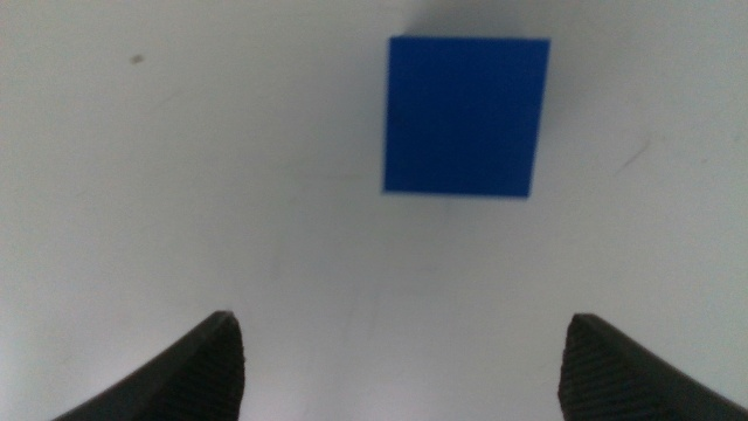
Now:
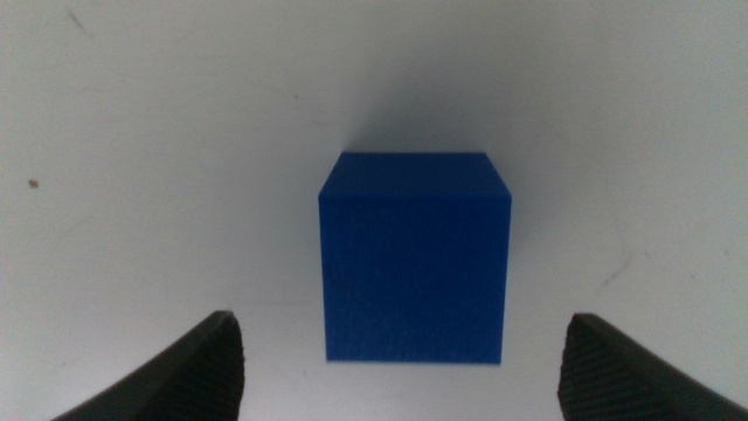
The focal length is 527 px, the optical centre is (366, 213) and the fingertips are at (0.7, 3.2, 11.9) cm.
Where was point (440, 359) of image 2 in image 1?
[478, 191]
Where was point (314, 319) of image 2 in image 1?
[366, 188]
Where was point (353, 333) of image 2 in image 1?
[408, 163]
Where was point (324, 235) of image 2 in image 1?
[389, 76]
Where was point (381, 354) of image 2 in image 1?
[429, 184]
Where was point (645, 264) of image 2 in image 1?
[662, 147]
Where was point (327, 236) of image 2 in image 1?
[392, 77]
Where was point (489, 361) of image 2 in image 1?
[519, 191]
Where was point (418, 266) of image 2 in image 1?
[466, 102]
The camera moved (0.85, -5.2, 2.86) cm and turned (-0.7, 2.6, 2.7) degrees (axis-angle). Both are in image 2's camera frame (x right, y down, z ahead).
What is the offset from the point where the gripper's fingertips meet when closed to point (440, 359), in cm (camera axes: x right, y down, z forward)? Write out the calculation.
In image 1: (478, 191)
Lens distortion: small
Without the rotation = (478, 191) rotated by (0.7, -2.6, -2.7) degrees = (452, 180)
Shift in y = 180 - 359 = -179 px
Pixels from centre = 180 - 213 = -33 px
Depth = (focal length * move down - pixels from centre * move ahead) / shift = (527 * (-5.2) - (-33) * 2.86) / (-179) = (-2740.4 - (-94.38)) / (-179) = -2646.02 / (-179) = 14.8 cm
Right of the camera = (x - centre x) * depth / focal length = (440 - 366) * 14.8 / 527 = 2.1 cm
Down from the camera = (y - centre y) * depth / focal length = (359 - 213) * 14.8 / 527 = 4.1 cm
From the fingertips = (right, down, depth) - fingertips = (2.1, 4.1, 14.8) - (0.7, 3.2, 11.9) = (1.4, 0.9, 2.9) cm
Would closing now pinch that exact spot? no
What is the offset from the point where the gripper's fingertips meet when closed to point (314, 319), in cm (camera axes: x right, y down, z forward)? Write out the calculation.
In image 1: (366, 188)
Lens distortion: small
Without the rotation = (366, 188) rotated by (0.7, -2.6, -2.7) degrees = (341, 182)
Shift in y = 182 - 319 = -137 px
Pixels from centre = 182 - 213 = -31 px
Depth = (focal length * move down - pixels from centre * move ahead) / shift = (527 * (-5.2) - (-31) * 2.86) / (-137) = (-2740.4 - (-88.66)) / (-137) = -2651.74 / (-137) = 19.4 cm
Right of the camera = (x - centre x) * depth / focal length = (314 - 366) * 19.4 / 527 = -1.9 cm
Down from the camera = (y - centre y) * depth / focal length = (319 - 213) * 19.4 / 527 = 3.9 cm
From the fingertips = (right, down, depth) - fingertips = (-1.9, 3.9, 19.4) - (0.7, 3.2, 11.9) = (-2.6, 0.7, 7.5) cm
Would closing now pinch that exact spot? no
